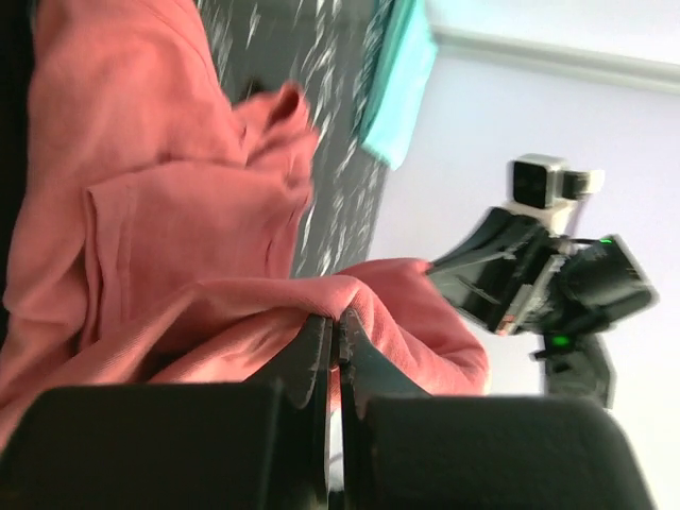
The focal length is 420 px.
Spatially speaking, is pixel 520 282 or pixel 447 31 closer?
pixel 520 282

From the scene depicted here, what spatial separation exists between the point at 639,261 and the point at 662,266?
0.034 meters

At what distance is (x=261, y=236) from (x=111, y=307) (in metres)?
0.112

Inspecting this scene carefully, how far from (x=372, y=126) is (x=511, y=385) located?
1.953 feet

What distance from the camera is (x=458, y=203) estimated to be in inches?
30.52

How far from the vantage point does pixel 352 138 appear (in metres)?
0.492

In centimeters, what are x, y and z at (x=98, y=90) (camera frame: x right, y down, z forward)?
(-8.3, -5.7, 14.0)

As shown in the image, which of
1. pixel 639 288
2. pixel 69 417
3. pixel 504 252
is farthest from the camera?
pixel 639 288

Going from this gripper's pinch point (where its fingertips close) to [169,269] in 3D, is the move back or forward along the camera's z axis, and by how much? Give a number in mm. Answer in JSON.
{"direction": "forward", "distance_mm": 35}

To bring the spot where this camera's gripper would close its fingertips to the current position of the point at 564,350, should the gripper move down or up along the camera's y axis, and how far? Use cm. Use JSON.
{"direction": "down", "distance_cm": 6.8}

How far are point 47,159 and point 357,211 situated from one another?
50.3 cm

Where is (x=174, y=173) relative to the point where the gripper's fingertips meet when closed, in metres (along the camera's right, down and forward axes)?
(-0.070, -0.056, 0.028)

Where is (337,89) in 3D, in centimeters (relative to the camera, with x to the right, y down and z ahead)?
(-0.4, -16.4, 40.1)

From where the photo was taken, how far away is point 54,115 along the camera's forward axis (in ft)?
0.430

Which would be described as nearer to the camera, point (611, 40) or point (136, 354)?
point (136, 354)

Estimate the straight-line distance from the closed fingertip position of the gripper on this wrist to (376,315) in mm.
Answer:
17

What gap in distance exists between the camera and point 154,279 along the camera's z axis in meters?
0.178

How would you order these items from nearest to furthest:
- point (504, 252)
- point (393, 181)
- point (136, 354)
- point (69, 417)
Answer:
point (69, 417) → point (136, 354) → point (504, 252) → point (393, 181)

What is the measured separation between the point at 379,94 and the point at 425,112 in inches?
10.99

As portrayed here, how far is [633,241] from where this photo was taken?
2.272ft

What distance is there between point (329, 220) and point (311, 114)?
164 mm

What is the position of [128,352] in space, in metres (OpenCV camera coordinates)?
(-0.066, 0.029, 0.126)

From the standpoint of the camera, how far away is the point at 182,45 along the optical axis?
170mm

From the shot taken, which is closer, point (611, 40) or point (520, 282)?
point (520, 282)

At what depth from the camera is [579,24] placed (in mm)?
519

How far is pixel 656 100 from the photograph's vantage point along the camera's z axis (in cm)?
64.4

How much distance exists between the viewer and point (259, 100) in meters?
0.270
